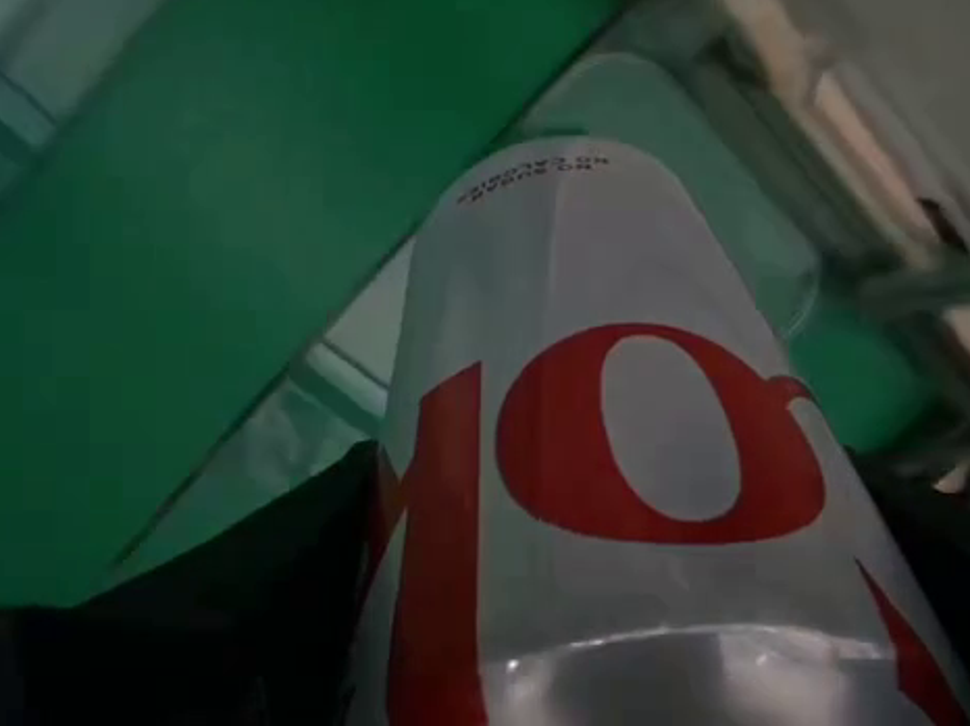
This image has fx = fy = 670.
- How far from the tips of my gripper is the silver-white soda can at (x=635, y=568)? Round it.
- 2 inches.
